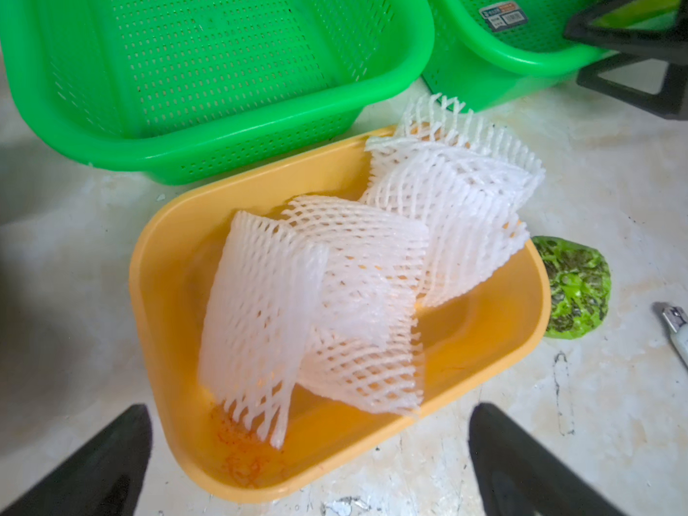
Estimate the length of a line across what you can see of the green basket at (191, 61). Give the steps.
Real size ≈ 24.5 cm
Edge pixels: (6, 65), (424, 65)
Size in the image = 424 - 6 = 418 px
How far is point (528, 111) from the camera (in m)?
0.347
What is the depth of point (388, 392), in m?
0.178
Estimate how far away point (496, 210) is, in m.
0.191
